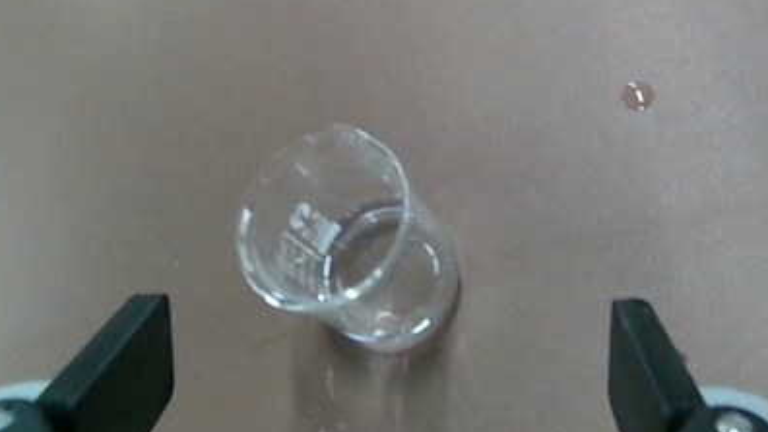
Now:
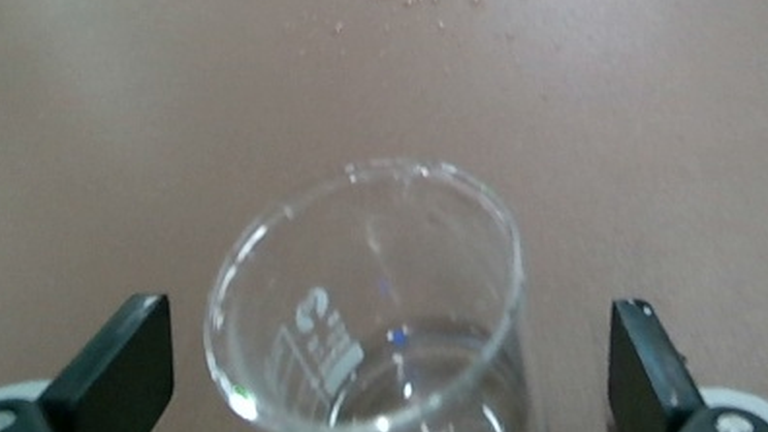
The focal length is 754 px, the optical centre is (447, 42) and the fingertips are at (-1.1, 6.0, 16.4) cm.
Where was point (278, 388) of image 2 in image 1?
[288, 267]
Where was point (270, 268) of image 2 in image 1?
[268, 204]
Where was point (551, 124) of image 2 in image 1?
[462, 29]
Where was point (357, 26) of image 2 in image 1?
out of view
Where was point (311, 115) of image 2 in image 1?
[281, 36]
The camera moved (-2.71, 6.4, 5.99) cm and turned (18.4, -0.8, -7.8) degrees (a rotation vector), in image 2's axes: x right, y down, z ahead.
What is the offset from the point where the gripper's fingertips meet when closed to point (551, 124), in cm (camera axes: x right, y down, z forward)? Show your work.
In image 1: (462, 29)
Lens distortion: small
Corrected for the turn = (462, 29) rotated by (-18.4, 0.8, 7.8) degrees = (458, 281)
Shift in y = 281 - 124 = 157 px
Pixels from centre = 281 - 42 = 239 px
Depth = (focal length * move down - pixels from centre * move ahead) / shift = (754 * 6.4 - 239 * 5.99) / 157 = (4825.6 - 1431.61) / 157 = 3393.99 / 157 = 21.6 cm
Right of the camera = (x - centre x) * depth / focal length = (551 - 447) * 21.6 / 754 = 3.0 cm
Down from the camera = (y - centre y) * depth / focal length = (124 - 42) * 21.6 / 754 = 2.3 cm
From the fingertips = (right, down, depth) - fingertips = (3.0, 2.3, 21.6) - (-1.1, 6.0, 16.4) = (4.1, -3.7, 5.2) cm
Between the fingers? no
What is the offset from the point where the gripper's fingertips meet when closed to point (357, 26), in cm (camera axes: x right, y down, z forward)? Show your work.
In image 1: out of view, so can't triangulate
Depth: about 28.9 cm
Right of the camera = (x - centre x) * depth / focal length = (357 - 447) * 28.9 / 754 = -3.4 cm
Down from the camera = (y - centre y) * depth / focal length = (26 - 42) * 28.9 / 754 = -0.6 cm
From the fingertips = (right, down, depth) - fingertips = (-3.4, -0.6, 28.9) - (-1.1, 6.0, 16.4) = (-2.3, -6.6, 12.5) cm
Between the fingers? no
